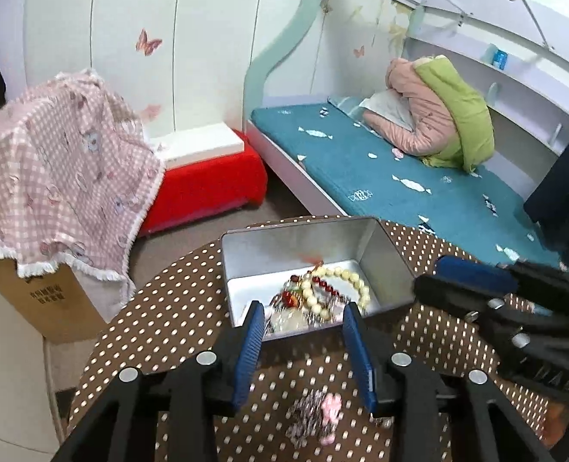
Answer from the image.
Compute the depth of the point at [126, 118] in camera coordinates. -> Depth: 0.851 m.
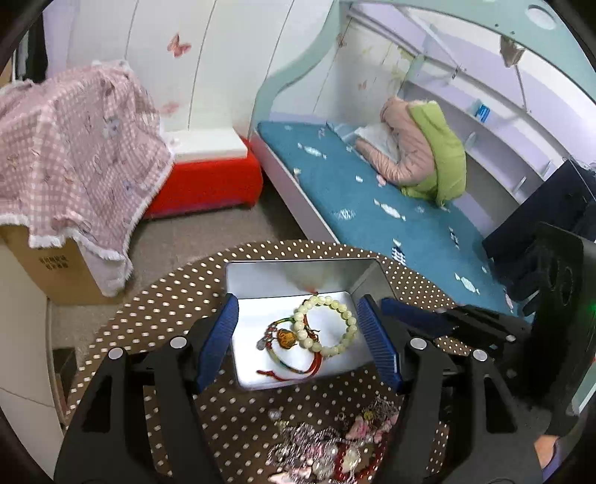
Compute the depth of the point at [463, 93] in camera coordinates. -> Depth: 1.048 m.
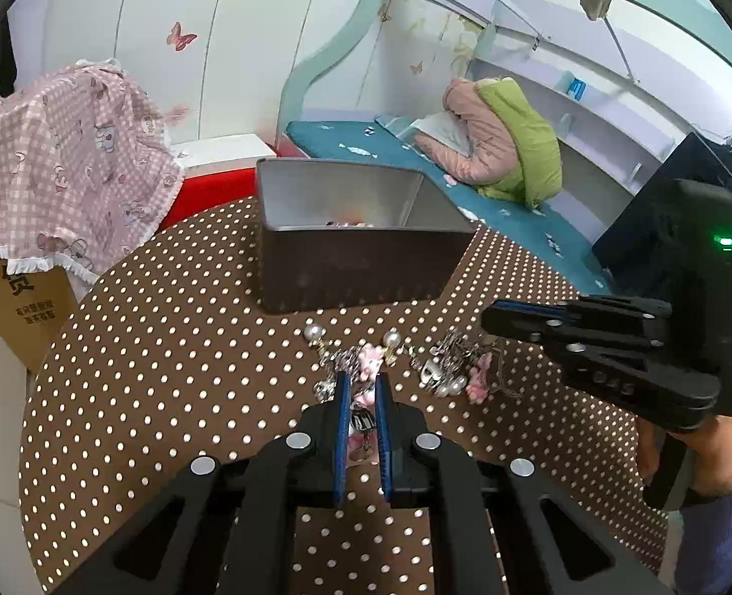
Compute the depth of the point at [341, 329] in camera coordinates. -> Depth: 0.203 m.
